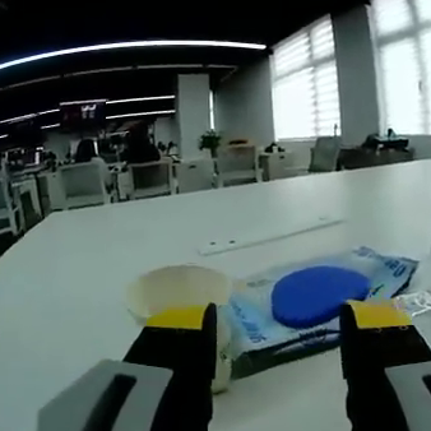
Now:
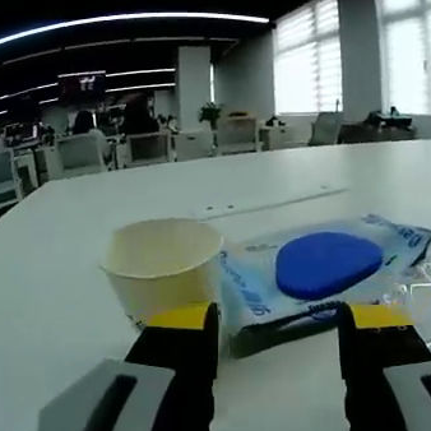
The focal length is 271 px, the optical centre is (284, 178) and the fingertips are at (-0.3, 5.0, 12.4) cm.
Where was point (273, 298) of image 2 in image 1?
[269, 327]
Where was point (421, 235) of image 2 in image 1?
[405, 265]
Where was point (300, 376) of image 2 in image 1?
[295, 396]
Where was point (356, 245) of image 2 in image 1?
[346, 277]
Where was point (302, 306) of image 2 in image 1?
[294, 334]
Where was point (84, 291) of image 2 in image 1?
[99, 322]
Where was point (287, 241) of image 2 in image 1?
[282, 276]
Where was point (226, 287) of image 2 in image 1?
[228, 320]
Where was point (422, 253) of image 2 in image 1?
[406, 282]
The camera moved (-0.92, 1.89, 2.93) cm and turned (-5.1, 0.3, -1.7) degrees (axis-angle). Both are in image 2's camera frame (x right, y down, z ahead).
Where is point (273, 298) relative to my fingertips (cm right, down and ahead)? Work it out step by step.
Match in image 1: (269, 327)
Lens distortion: too large to triangulate
Depth by eye ≈ 19.0 cm
Right of the camera ≈ -0.8 cm
Down from the camera ≈ 9.0 cm
Offset = (right, down, depth) - fingertips = (-0.8, 9.0, 19.0) - (-0.3, 5.0, 12.4) = (-0.5, 4.0, 6.6) cm
If I closed now, would that point be between the fingertips? no
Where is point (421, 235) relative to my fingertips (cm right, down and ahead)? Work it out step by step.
Match in image 1: (405, 265)
Lens distortion: noticeable, but triangulation still works here
With the camera's turn undone = (405, 265) rotated by (5.1, -0.3, 1.7) degrees = (398, 242)
Parallax in x = 398 - 421 = -23 px
Pixels from centre = 398 - 284 = 114 px
Depth = (focal length · move right - pixels from centre · move ahead) / parallax = (271 · (-0.92) - 114 · 2.93) / (-23) = (-249.32 - 334.02) / (-23) = -583.34 / (-23) = 25.4 cm
Right of the camera ≈ 14.4 cm
Down from the camera ≈ 5.9 cm
Offset = (right, down, depth) - fingertips = (14.4, 5.9, 25.4) - (-0.3, 5.0, 12.4) = (14.7, 0.9, 13.0) cm
If I closed now, would that point be between the fingertips? no
